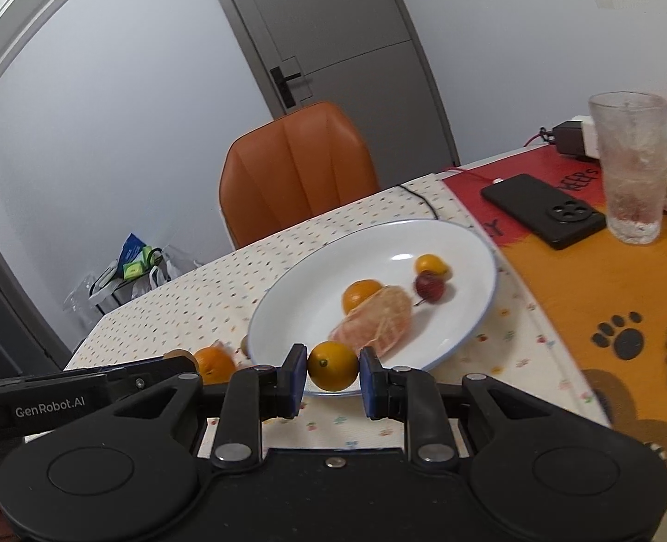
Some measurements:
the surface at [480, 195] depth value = 41 centimeters
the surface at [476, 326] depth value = 19 centimeters
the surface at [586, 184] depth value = 34 centimeters
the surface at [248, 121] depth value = 174 centimeters
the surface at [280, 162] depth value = 102 centimeters
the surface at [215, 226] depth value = 202 centimeters
